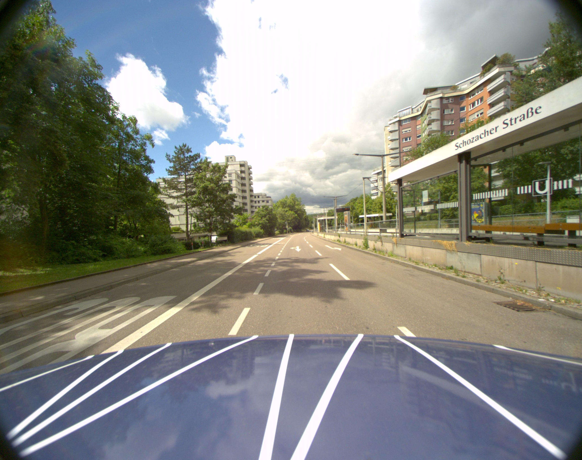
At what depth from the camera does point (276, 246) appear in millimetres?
20657

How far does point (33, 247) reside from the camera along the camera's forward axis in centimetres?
1067

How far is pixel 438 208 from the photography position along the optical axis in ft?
22.7

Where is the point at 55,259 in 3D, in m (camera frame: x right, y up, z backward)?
(-12.43, -1.42, -10.71)

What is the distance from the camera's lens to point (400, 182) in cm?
921

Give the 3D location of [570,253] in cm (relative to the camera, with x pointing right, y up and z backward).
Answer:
(523, -41, -384)

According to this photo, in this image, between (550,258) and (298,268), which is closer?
(550,258)

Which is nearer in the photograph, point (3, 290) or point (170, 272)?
point (3, 290)

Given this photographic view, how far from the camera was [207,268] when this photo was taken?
984 cm

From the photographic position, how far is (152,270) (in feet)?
29.4

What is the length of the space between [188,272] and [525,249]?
36.5ft

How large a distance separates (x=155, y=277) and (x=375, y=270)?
28.6 feet

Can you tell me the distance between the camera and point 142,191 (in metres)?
18.1

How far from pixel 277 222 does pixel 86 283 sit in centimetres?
5174

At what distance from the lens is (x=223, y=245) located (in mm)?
22818

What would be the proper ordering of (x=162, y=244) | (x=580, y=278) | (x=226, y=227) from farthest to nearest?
(x=226, y=227) → (x=162, y=244) → (x=580, y=278)

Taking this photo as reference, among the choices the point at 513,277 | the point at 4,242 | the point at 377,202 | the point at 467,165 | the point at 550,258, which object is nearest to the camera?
the point at 550,258

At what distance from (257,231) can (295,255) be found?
28545 mm

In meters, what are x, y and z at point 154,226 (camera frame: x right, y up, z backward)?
(-22.01, 0.89, -32.62)

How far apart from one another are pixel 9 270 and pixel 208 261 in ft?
26.4

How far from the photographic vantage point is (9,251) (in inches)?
396

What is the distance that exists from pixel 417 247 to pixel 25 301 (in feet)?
39.7

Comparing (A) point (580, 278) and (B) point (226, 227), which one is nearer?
(A) point (580, 278)
